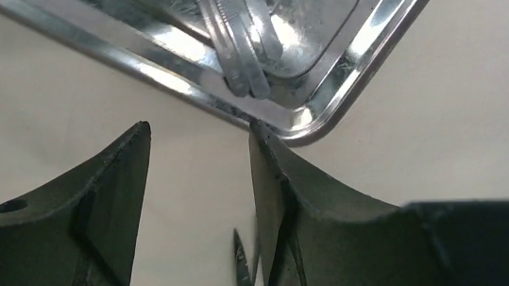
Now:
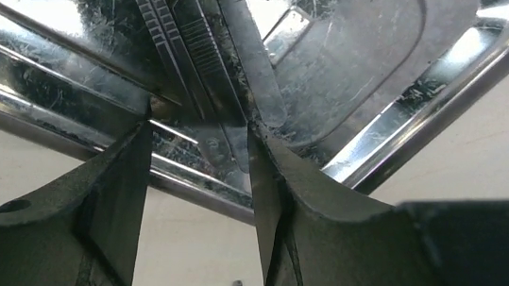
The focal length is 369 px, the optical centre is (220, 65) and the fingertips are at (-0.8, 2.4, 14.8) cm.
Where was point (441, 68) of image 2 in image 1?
[380, 11]
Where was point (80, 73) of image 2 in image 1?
[148, 25]
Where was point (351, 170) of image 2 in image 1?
[333, 95]
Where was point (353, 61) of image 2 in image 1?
[322, 9]
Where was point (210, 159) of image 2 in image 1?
[233, 88]
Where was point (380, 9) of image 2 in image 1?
out of view
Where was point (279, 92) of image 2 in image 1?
[276, 32]
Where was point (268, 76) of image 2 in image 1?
[268, 21]
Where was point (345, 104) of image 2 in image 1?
[321, 41]
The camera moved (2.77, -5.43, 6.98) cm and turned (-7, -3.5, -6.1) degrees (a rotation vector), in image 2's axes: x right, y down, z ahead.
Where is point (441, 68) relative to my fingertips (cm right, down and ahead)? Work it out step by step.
Match in image 1: (380, 11)
Lens distortion: small
Without the rotation = (380, 11) rotated by (7, 3.5, 6.1) degrees = (419, -19)
Shift in y = -19 - 68 = -87 px
Pixels from centre = -19 - 65 = -84 px
Depth = (focal length * move down - pixels from centre * move ahead) / shift = (369 * (-5.43) - (-84) * 6.98) / (-87) = (-2003.67 - (-586.32)) / (-87) = -1417.35 / (-87) = 16.3 cm
Right of the camera = (x - centre x) * depth / focal length = (441 - 220) * 16.3 / 369 = 9.8 cm
Down from the camera = (y - centre y) * depth / focal length = (68 - 65) * 16.3 / 369 = 0.1 cm
Offset = (right, down, depth) - fingertips = (9.8, 0.1, 16.3) - (-0.8, 2.4, 14.8) = (10.6, -2.3, 1.5) cm
Would closing now pinch that exact spot? no
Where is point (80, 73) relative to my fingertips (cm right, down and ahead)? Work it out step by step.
Match in image 1: (148, 25)
Lens distortion: small
Without the rotation = (148, 25) rotated by (7, 3.5, 6.1) degrees = (177, -27)
Shift in y = -27 - 73 = -100 px
Pixels from centre = -27 - 65 = -92 px
Depth = (focal length * move down - pixels from centre * move ahead) / shift = (369 * (-5.43) - (-92) * 6.98) / (-100) = (-2003.67 - (-642.16)) / (-100) = -1361.51 / (-100) = 13.6 cm
Right of the camera = (x - centre x) * depth / focal length = (80 - 220) * 13.6 / 369 = -5.2 cm
Down from the camera = (y - centre y) * depth / focal length = (73 - 65) * 13.6 / 369 = 0.3 cm
Offset = (right, down, depth) - fingertips = (-5.2, 0.3, 13.6) - (-0.8, 2.4, 14.8) = (-4.4, -2.1, -1.2) cm
Would closing now pinch that exact spot? no
